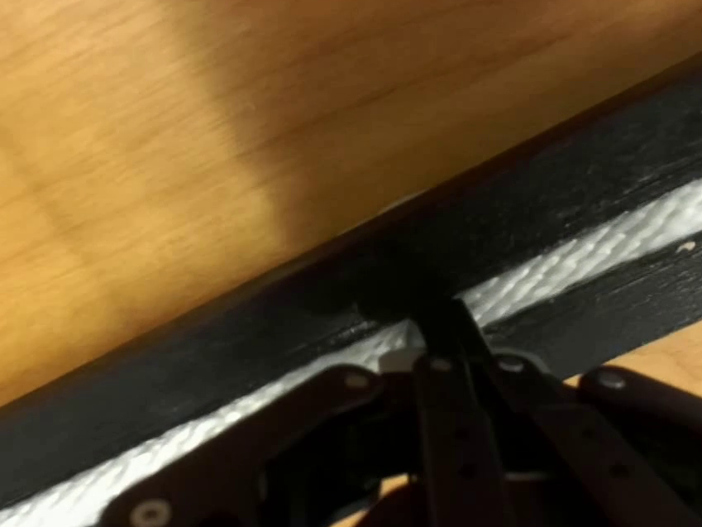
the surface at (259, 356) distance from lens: 17.2cm
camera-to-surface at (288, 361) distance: 17.3cm
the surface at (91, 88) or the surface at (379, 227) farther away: The surface at (91, 88)
